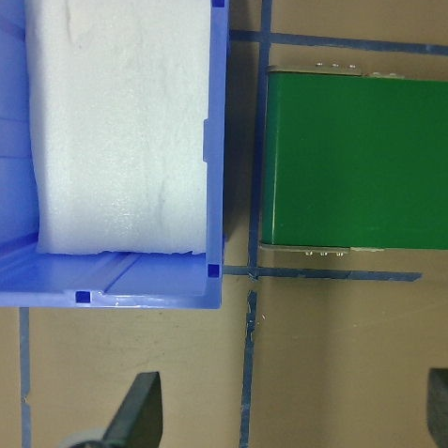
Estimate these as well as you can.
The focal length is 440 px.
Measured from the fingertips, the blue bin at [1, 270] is 30 cm away.
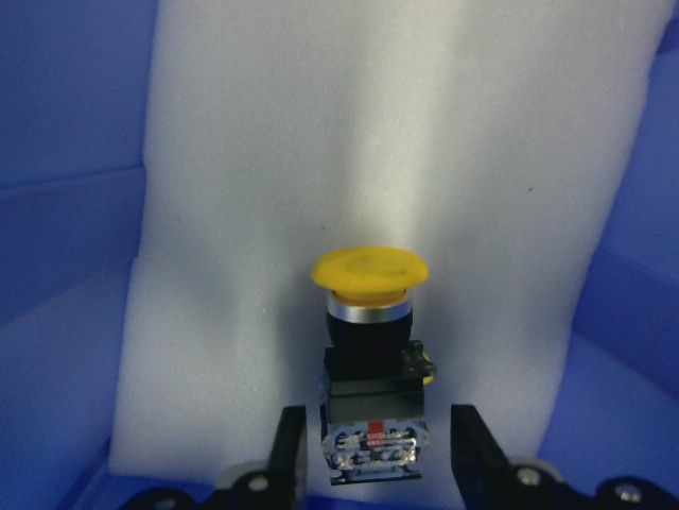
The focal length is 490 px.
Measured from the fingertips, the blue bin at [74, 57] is 14 cm away.
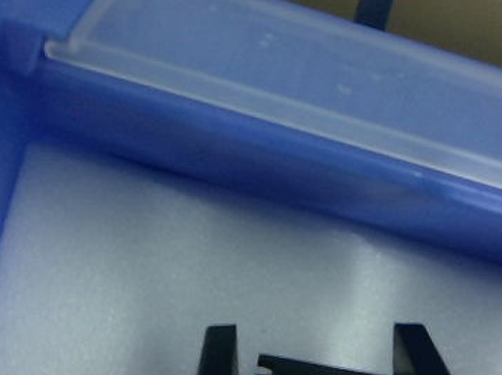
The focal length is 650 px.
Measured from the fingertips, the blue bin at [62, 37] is 10 cm away.
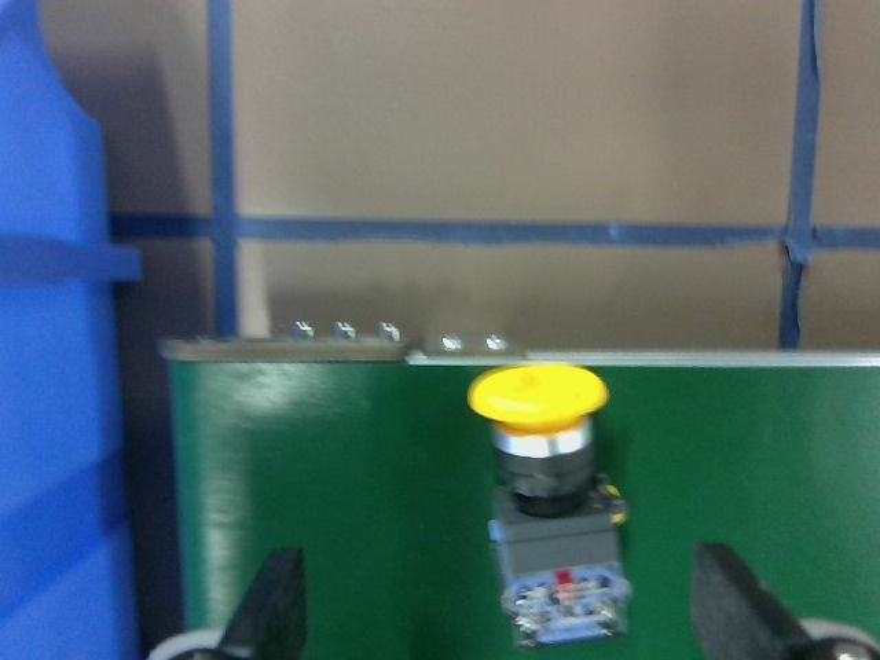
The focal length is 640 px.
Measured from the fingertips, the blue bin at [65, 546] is 16 cm away.
